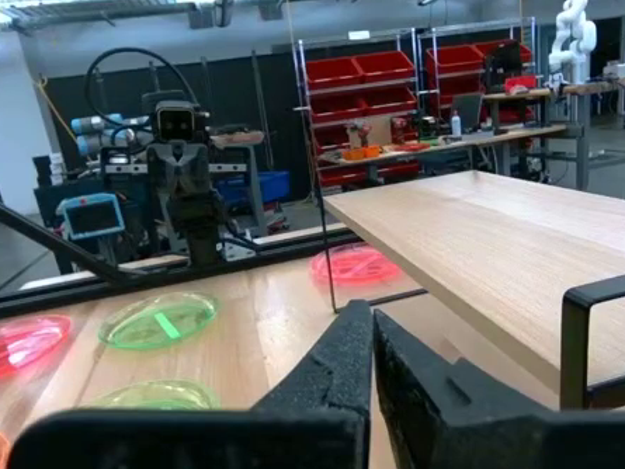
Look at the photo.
From the camera, how far is the spot at pixel column 583, row 117? A rough figure will do.
Answer:
316 centimetres.
Estimate depth: the spot at pixel column 381, row 320. A rough figure will do.
Answer:
9 centimetres.
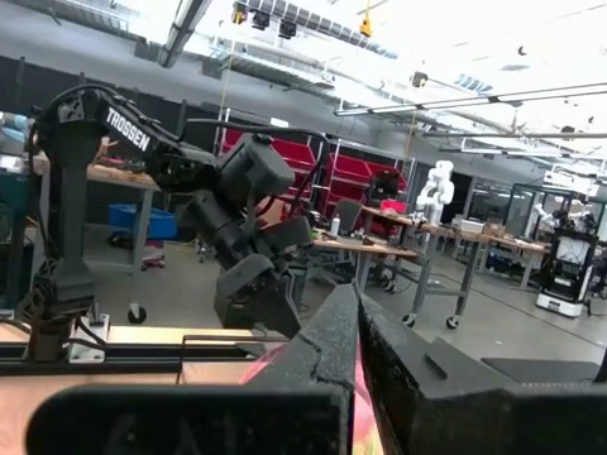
From the camera, how far is the spot at pixel column 357, row 167? A rough figure will do.
Answer:
482 centimetres.
Estimate depth: the spot at pixel column 37, row 320. A rough figure will do.
Answer:
62 centimetres.
